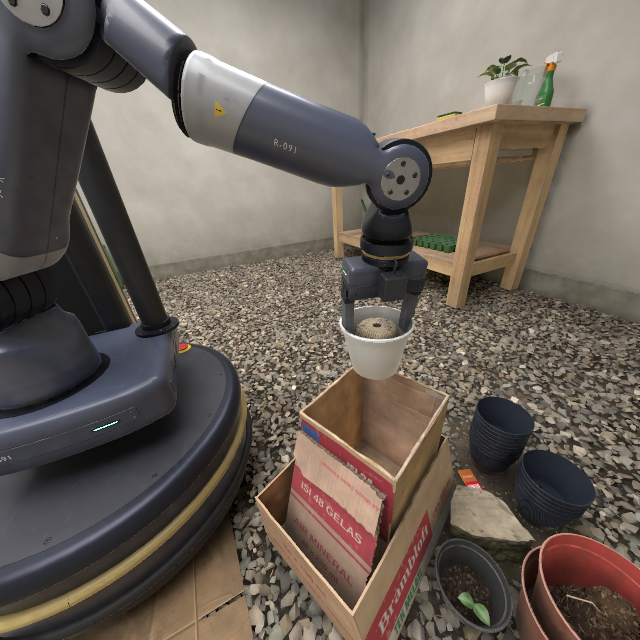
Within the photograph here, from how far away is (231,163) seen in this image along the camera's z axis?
221.8cm

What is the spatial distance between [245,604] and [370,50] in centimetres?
340.4

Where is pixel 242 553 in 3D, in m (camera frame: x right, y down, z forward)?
(-0.161, 0.484, 0.531)

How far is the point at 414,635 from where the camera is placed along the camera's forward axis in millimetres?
422

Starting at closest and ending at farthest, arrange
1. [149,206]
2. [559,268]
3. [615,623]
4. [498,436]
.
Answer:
1. [615,623]
2. [498,436]
3. [559,268]
4. [149,206]

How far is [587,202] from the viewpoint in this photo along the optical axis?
125.0 cm

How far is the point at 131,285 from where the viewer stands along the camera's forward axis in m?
0.52

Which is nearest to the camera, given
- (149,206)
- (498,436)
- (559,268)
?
(498,436)

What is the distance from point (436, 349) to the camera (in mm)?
1105

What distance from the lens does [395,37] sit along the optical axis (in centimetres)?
197.2

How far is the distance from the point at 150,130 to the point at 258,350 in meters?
1.98

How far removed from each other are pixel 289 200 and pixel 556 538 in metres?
2.72

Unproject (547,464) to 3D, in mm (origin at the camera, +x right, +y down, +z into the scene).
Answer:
(486, 308, 546)

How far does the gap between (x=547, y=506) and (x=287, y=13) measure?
318.5cm

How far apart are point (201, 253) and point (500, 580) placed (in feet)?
8.69

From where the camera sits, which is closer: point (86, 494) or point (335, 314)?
point (86, 494)

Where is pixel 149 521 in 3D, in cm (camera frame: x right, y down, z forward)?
(-25.8, 30.5, 38.7)

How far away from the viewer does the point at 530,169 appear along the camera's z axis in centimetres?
142.1

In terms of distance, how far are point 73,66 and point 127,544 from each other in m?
0.59

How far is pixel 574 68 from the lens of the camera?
1.18 meters

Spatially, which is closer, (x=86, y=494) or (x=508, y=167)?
(x=86, y=494)

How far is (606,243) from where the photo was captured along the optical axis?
4.027 feet

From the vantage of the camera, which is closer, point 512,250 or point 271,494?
point 271,494
